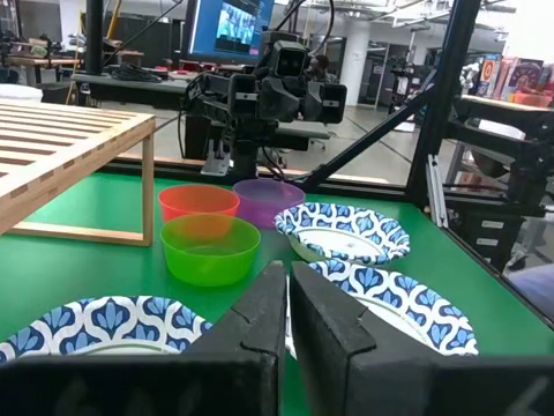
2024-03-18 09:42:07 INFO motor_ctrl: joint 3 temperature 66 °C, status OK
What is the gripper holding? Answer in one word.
Nothing
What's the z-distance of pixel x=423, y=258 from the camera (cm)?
56.0 cm
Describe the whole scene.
A green tabletop holds three plastic bowls in red, purple and green, along with white plates and a bowl with a blue pattern around the rim. A slatted wooden rack stands on the left, and black gripper fingers reach in from the bottom. Behind the table are a robot arm, a screen and a busy workshop-like room.
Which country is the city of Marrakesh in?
Morocco
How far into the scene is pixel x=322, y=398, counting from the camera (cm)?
7.3 cm
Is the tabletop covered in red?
No, the tabletop is green.
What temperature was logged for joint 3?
The logged temperature for joint 3 was 66 °C.
